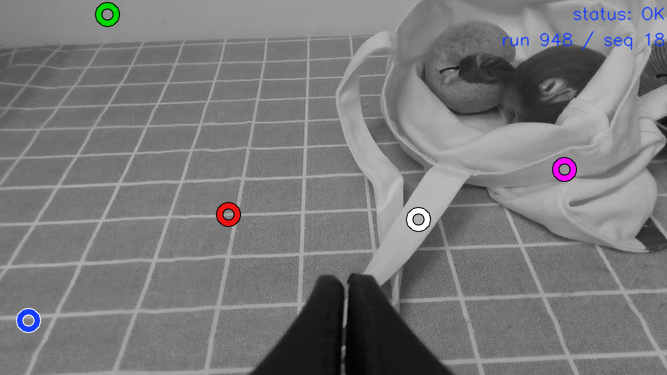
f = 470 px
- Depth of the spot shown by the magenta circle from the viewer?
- 29.5 cm.
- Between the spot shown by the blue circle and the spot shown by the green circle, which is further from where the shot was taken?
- The spot shown by the green circle.
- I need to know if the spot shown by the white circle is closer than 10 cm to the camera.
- No.
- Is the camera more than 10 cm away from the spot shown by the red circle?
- Yes.
